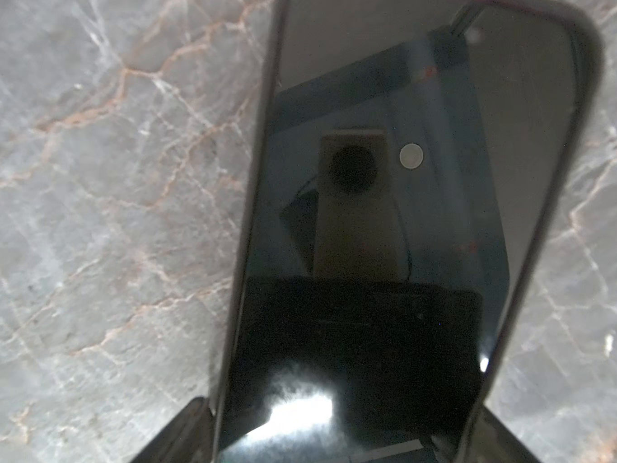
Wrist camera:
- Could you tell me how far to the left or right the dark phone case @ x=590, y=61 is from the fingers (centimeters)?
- right: 6.2 centimeters
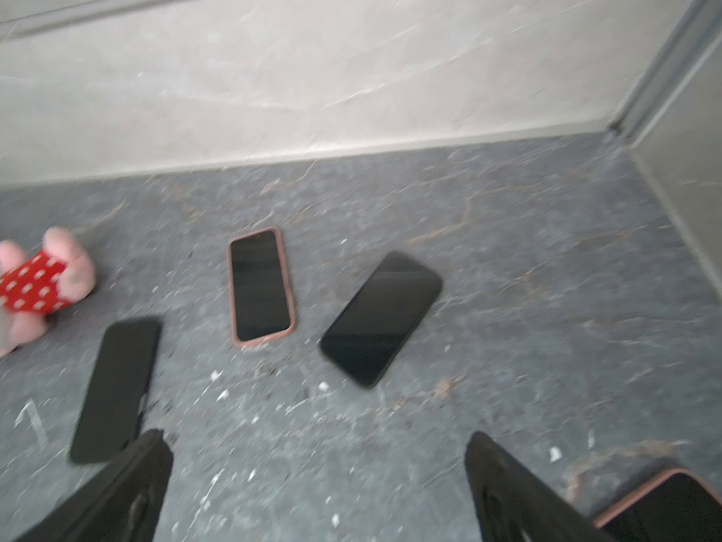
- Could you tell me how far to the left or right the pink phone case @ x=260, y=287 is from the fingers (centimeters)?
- left: 7.8 centimeters
